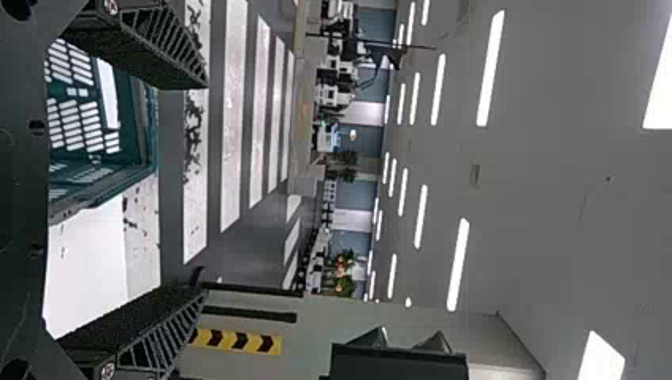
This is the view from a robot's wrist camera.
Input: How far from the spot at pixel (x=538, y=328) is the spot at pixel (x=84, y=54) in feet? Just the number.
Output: 10.1
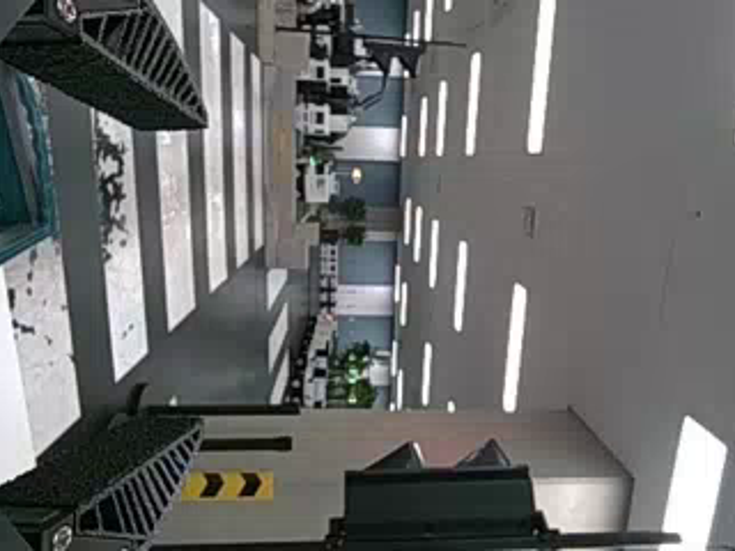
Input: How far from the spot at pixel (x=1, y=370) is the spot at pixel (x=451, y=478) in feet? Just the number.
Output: 5.2
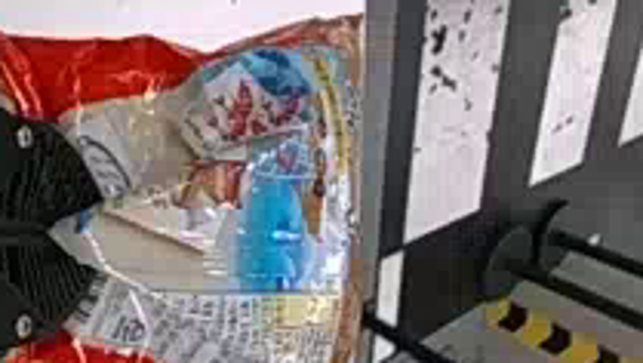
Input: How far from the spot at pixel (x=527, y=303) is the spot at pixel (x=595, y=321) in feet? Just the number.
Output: 0.8
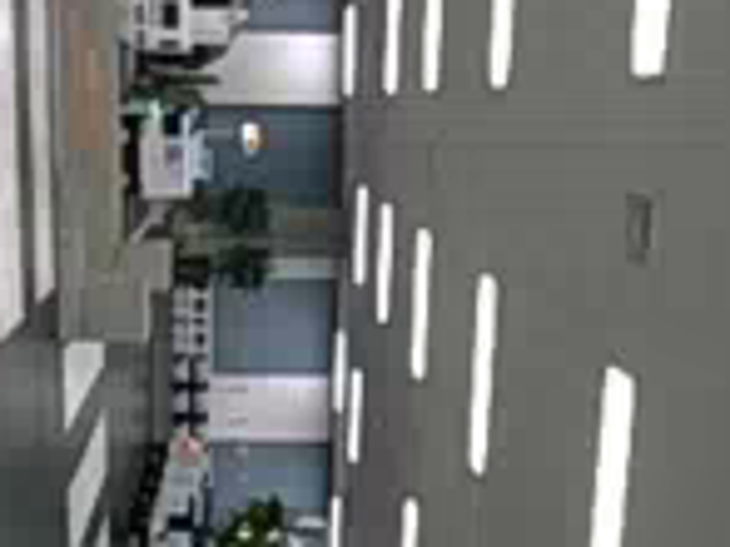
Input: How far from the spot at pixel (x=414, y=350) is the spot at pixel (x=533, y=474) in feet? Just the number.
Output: 11.6
